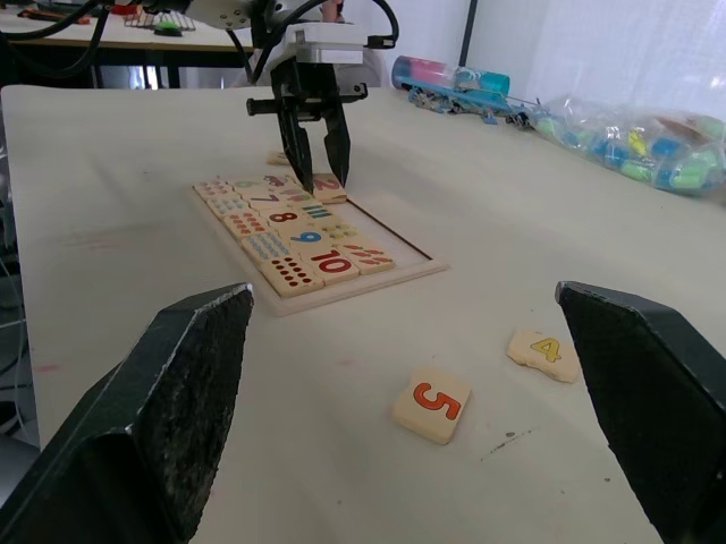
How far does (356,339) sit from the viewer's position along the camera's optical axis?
0.233 metres

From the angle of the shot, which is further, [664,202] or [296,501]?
[664,202]

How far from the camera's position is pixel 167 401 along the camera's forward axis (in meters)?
0.062

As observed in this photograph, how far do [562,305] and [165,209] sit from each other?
317 mm

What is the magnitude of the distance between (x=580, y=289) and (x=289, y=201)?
30.0 centimetres

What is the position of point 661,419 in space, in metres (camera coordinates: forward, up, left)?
(0.067, -0.025, -0.048)

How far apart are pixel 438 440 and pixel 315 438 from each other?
0.167 feet

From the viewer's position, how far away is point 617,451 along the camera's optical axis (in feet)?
0.257

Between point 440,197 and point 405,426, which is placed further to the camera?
point 440,197

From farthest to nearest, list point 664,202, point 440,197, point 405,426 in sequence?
point 664,202, point 440,197, point 405,426

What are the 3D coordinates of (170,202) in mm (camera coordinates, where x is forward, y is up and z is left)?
(355, 49, 151)

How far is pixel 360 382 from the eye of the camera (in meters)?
0.207

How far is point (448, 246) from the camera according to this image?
33.9cm

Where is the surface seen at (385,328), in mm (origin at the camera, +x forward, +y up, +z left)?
(244, -36, -15)

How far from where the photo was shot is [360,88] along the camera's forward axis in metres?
0.398

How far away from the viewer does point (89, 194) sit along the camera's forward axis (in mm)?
356

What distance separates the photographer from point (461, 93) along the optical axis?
877 mm

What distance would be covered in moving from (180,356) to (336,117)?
354 millimetres

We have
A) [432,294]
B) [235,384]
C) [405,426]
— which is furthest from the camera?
[432,294]

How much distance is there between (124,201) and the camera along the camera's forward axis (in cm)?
35.0

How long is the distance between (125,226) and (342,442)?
0.764 ft

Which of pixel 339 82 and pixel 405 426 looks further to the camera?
pixel 339 82

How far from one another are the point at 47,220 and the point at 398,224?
26.0cm
